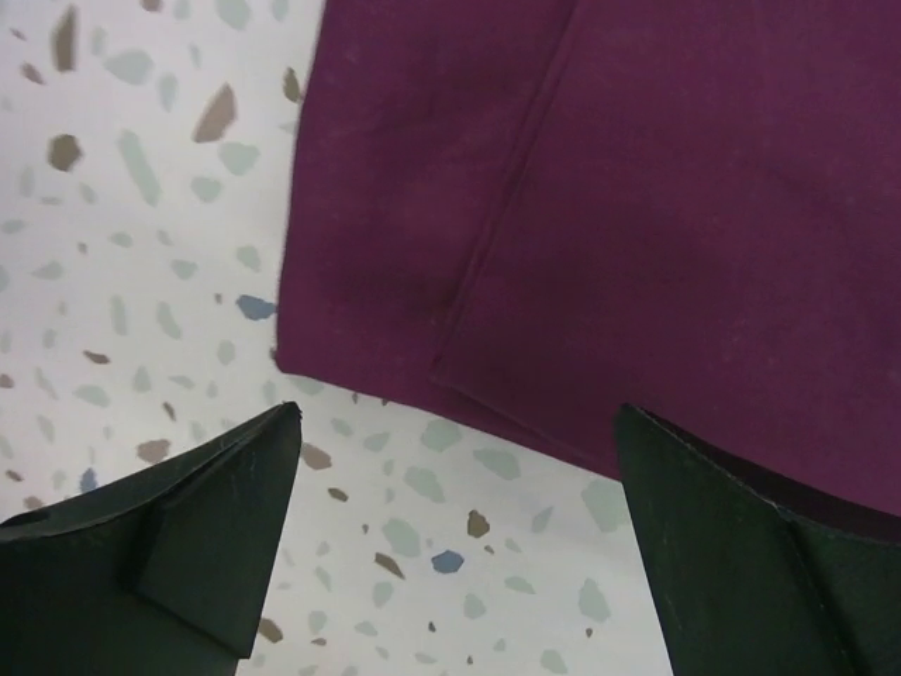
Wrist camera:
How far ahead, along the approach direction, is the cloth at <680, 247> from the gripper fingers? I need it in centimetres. 5.5
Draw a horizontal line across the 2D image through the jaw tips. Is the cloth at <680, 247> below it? no
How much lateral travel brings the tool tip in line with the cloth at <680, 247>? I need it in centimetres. 7.1 to the right
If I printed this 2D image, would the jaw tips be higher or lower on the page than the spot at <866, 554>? higher
